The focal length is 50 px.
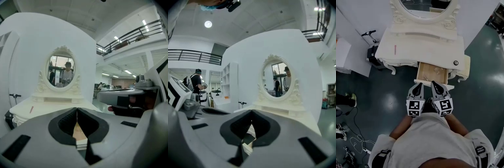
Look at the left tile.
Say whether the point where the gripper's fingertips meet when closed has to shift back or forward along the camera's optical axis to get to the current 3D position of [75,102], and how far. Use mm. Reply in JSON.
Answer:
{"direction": "forward", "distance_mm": 553}

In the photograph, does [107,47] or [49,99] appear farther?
[107,47]

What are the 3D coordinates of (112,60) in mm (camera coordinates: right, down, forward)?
(1652, -1302, 2509)

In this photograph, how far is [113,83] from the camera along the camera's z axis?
5228 mm

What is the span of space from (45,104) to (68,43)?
3.187 ft

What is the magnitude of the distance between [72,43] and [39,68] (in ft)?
2.196

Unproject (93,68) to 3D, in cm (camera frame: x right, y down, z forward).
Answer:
(19.9, -30.9, 94.5)

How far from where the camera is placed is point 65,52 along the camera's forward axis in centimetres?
66.5

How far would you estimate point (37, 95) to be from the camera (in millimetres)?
475

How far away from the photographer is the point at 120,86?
4654mm

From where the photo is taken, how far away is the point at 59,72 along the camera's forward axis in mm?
691

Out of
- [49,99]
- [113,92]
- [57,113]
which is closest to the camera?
[57,113]

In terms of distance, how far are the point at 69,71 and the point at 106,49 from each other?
3619 millimetres

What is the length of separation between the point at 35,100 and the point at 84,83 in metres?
0.778

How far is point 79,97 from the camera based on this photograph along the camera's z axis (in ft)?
2.328

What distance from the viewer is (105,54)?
3.009 m

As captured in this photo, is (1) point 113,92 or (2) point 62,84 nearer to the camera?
(1) point 113,92

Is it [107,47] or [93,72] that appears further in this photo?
[107,47]

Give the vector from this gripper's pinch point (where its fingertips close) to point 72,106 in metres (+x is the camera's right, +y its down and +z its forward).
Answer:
(-0.121, 0.232, 0.459)

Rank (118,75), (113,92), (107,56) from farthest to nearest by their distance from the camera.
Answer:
(118,75) → (107,56) → (113,92)

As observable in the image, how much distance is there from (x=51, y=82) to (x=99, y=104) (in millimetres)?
2537

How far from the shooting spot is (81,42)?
765mm

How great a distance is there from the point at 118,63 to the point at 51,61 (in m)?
4.037

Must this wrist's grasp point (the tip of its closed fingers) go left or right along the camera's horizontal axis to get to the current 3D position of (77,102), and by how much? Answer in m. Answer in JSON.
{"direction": "left", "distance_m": 0.077}

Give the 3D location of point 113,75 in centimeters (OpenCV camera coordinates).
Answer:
(307.0, -91.7, 485.0)

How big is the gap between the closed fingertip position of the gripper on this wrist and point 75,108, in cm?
1.5

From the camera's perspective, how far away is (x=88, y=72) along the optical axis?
2.894 ft
